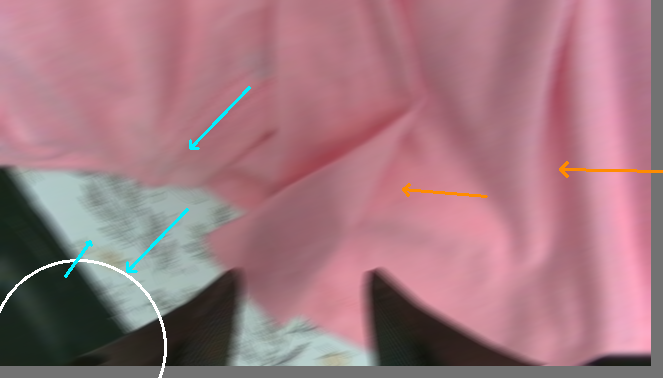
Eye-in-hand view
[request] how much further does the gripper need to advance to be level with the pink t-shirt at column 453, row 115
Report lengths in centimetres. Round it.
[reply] 4cm
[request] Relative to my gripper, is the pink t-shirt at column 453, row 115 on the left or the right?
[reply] right
